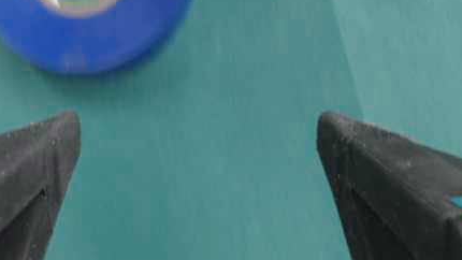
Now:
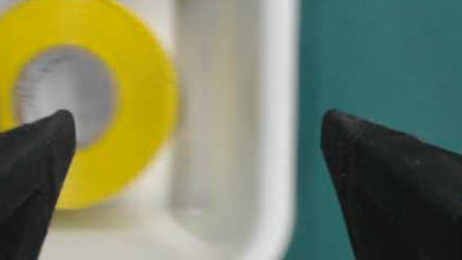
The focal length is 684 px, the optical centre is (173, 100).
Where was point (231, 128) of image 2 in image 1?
out of view
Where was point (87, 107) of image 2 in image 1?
out of view
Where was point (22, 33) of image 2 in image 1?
out of view
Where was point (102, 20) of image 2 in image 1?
out of view
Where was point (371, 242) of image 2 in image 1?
on the gripper
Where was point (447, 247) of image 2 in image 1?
on the gripper
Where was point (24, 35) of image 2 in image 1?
out of view
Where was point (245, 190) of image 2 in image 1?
out of view
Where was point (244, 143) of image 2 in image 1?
out of view
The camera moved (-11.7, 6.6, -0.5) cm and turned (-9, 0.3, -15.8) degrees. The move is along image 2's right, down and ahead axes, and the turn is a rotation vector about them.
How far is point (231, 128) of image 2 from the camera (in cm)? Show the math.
Match in image 1: out of view, so can't triangulate
Estimated depth ≈ 23.5 cm
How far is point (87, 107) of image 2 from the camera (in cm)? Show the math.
Match in image 1: out of view, so can't triangulate
Estimated depth ≈ 23.8 cm
